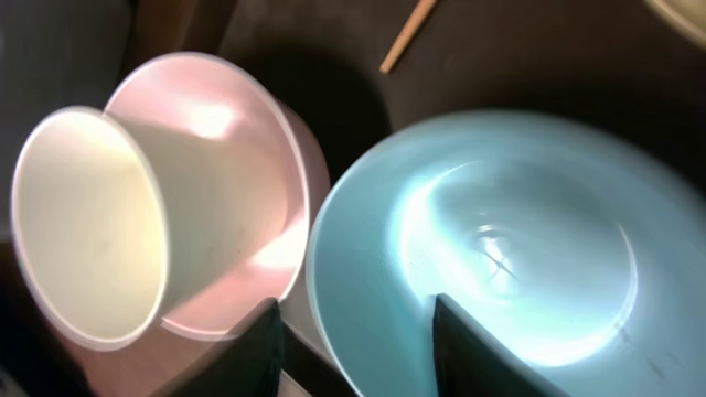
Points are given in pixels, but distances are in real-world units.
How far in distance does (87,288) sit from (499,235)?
154mm

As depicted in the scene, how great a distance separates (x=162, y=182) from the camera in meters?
0.109

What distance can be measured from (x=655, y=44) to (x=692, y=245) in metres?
0.072

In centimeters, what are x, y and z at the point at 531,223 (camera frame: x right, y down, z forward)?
(6.2, 0.9, 12.3)

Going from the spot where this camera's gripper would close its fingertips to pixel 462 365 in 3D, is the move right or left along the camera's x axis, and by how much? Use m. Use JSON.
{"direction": "right", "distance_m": 0.020}

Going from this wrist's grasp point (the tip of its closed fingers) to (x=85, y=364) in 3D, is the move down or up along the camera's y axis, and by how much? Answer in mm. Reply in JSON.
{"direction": "down", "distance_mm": 93}

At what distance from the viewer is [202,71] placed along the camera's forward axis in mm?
148

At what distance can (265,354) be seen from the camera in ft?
0.238

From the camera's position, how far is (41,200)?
0.437 feet

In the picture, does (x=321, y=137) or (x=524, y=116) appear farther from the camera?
(x=321, y=137)

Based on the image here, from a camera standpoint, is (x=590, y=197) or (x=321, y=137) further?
(x=321, y=137)

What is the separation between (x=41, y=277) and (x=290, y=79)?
13.0cm

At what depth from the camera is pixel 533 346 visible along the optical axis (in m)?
0.131

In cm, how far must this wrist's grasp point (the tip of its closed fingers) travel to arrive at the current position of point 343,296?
2.0

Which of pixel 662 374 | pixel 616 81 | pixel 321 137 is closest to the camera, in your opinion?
pixel 662 374

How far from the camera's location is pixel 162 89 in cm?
15.6

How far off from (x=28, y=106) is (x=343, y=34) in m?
0.175

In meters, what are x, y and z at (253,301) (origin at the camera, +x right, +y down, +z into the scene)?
(-0.048, 0.052, 0.176)

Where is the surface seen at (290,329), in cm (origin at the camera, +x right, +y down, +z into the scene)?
(-3.2, 7.2, 19.5)

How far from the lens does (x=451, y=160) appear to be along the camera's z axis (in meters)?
0.120

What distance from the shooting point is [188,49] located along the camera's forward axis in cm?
19.8

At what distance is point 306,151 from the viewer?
0.159 meters

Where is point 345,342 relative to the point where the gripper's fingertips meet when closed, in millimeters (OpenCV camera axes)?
(-1, 10, 15)

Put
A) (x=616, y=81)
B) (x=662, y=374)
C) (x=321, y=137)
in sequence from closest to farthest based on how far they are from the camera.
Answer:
(x=662, y=374), (x=616, y=81), (x=321, y=137)

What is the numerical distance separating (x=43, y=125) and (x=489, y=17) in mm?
170

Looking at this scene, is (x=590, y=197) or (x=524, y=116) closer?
(x=590, y=197)
